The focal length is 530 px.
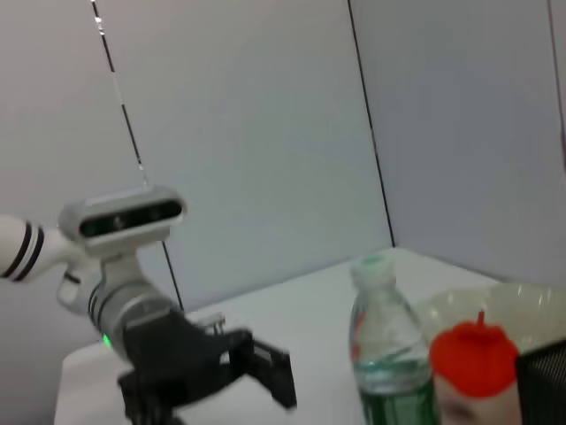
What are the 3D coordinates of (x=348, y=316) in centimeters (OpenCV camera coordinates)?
(8.2, 14.3, 74.5)

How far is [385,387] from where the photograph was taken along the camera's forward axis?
1.294 ft

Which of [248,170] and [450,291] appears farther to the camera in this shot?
[248,170]

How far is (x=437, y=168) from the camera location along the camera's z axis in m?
0.815

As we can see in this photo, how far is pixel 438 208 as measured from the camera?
84.5 cm

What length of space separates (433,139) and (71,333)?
638 mm

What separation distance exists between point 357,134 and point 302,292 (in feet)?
0.976

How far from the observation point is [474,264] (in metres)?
0.802

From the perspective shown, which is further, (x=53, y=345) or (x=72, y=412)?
(x=53, y=345)

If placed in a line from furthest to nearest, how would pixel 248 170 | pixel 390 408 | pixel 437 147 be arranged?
pixel 248 170, pixel 437 147, pixel 390 408

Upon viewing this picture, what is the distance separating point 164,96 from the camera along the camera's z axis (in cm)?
84.0

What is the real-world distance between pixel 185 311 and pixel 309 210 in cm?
27.4

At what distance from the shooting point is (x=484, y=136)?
703mm

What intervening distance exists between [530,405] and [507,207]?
1.307 feet

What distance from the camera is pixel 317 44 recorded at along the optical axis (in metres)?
0.899

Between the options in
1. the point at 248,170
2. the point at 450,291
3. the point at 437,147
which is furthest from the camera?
the point at 248,170

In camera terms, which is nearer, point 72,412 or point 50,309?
point 72,412

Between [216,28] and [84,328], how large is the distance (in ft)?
1.698

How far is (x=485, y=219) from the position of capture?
75.0 centimetres

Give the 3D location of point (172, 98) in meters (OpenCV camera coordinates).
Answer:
(-0.184, -0.180, 0.844)

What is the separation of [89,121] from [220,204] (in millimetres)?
237

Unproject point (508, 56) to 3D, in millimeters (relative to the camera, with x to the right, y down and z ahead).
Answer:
(254, -182, 627)

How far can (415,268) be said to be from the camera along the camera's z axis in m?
0.870
